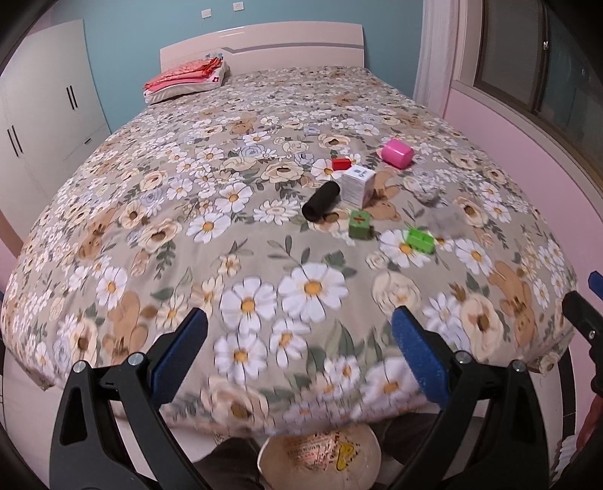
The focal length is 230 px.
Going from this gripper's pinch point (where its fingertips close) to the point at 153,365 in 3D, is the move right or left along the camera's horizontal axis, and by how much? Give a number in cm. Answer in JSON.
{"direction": "left", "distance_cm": 5.5}

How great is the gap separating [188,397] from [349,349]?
193 millimetres

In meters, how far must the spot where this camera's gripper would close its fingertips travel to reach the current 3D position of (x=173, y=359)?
0.075

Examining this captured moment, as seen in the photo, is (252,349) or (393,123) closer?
(252,349)

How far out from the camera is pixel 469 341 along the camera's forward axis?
0.679ft

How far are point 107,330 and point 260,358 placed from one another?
240 mm

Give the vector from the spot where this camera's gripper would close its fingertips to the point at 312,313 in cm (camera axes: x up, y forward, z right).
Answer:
(-4.0, 11.9, 1.6)

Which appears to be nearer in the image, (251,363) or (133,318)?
(251,363)

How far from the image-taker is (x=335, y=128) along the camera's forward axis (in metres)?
0.598

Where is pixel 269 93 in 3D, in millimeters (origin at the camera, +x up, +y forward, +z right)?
(756, 953, -142)

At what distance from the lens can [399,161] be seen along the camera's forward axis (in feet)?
1.437

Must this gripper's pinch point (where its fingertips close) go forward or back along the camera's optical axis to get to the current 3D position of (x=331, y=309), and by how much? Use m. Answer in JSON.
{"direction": "forward", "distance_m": 0.119}

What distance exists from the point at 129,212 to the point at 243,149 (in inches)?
12.16

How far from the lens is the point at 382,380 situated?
207mm

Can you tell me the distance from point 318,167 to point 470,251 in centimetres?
33.1

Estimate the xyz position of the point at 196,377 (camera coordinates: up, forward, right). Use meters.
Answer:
(-0.147, 0.210, -0.114)

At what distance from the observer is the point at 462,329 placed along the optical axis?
0.706 feet

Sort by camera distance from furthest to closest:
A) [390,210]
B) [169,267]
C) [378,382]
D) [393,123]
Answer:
[393,123] → [390,210] → [169,267] → [378,382]

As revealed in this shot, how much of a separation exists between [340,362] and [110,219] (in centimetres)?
53.3

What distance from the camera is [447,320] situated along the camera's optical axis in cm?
22.5

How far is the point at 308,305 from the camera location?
0.842ft

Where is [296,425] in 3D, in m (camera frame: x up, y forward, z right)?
(-0.210, 0.213, -0.002)

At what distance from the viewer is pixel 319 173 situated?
1.451 feet

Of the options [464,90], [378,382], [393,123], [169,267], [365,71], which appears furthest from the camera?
[365,71]

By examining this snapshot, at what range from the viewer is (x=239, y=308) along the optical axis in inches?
10.31

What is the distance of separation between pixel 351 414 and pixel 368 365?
6.9cm
